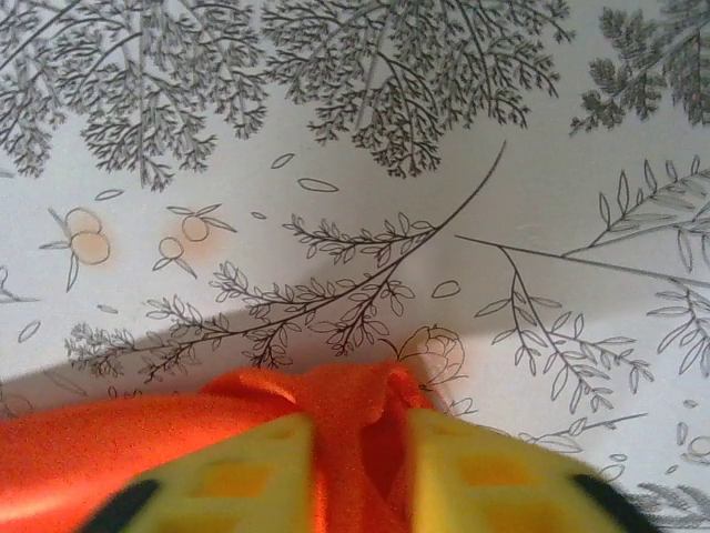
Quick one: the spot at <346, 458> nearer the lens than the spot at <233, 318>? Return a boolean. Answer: True
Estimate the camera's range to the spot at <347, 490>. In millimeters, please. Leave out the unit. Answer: 91
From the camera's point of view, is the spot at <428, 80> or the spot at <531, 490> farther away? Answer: spot at <428, 80>
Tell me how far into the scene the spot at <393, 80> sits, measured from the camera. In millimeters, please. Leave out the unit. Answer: 90
